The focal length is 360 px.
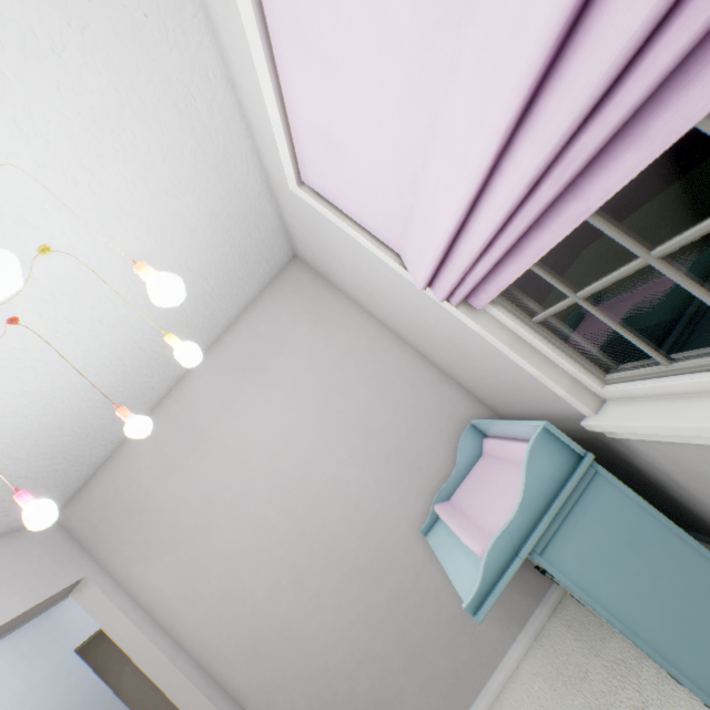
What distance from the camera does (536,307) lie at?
51.2 inches

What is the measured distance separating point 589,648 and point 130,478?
2.55m

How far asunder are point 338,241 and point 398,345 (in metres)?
0.85

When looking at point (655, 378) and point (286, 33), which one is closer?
point (286, 33)

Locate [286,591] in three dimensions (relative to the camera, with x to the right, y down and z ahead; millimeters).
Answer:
(-384, 1333, 1998)

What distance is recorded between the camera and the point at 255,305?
7.52 ft

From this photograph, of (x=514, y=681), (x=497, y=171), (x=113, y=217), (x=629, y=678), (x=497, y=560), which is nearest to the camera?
(x=497, y=171)

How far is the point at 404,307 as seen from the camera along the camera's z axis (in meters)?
1.74

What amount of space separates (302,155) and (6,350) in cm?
116

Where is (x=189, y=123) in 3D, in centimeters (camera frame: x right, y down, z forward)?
(-52, -72, 111)

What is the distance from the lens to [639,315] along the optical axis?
33.1 feet

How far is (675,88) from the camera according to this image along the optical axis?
48 centimetres

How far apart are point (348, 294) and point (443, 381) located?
799 mm

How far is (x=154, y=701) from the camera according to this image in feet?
11.8

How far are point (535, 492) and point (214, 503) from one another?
1725mm

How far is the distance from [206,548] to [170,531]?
0.77 ft

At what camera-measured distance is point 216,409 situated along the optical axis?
2.17m

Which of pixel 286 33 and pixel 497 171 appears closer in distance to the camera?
pixel 497 171

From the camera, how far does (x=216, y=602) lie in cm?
199

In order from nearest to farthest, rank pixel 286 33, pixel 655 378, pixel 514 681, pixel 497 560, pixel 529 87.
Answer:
pixel 529 87 < pixel 286 33 < pixel 655 378 < pixel 497 560 < pixel 514 681

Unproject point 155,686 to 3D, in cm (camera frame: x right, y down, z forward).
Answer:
(-204, 339, 363)

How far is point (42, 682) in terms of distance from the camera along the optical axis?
256 cm

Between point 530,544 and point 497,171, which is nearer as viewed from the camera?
point 497,171
